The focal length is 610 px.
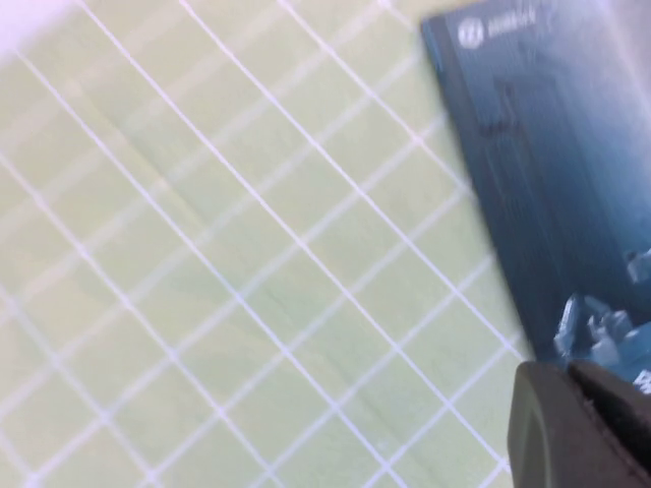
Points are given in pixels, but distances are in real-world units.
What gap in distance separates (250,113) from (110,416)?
0.656 ft

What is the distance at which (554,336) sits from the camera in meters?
0.346

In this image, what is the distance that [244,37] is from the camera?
406 millimetres

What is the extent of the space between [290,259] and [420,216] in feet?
0.274

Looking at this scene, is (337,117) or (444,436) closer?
(444,436)

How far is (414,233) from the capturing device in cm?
36.7

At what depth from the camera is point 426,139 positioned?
384 mm

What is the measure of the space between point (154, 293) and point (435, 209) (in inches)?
6.91

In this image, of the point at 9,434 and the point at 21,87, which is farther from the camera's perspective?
the point at 21,87

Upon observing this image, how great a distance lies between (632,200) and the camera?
14.33 inches

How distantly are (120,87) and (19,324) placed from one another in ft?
0.522

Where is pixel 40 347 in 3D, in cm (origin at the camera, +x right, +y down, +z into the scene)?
(-16.4, 5.8, 35.2)

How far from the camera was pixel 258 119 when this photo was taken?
0.390 meters

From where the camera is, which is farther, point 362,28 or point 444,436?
point 362,28

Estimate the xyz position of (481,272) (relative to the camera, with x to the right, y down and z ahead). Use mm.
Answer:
(91, 16, 360)

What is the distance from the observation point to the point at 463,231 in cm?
36.7

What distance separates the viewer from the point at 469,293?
14.03 inches

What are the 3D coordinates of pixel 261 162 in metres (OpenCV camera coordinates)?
(-0.041, -0.053, 0.382)

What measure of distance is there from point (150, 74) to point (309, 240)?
153 millimetres

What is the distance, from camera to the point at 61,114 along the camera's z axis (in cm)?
38.9

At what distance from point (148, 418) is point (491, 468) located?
189 mm
